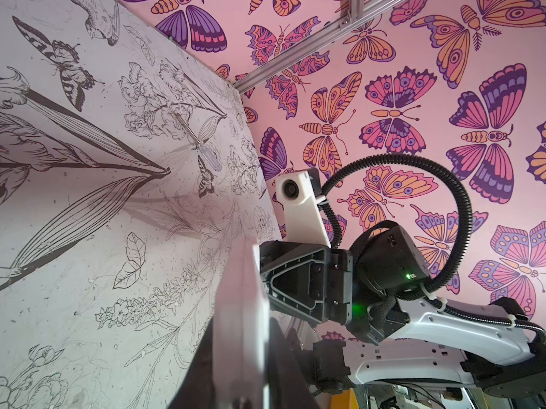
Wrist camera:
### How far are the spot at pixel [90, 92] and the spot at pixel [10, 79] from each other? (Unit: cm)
roughly 8.2 centimetres

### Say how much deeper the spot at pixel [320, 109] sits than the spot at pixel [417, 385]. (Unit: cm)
roughly 32.3 centimetres

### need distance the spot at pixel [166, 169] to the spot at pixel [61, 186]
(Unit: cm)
roughly 15.9 centimetres

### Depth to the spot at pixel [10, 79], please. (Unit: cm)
roughly 18.8 centimetres

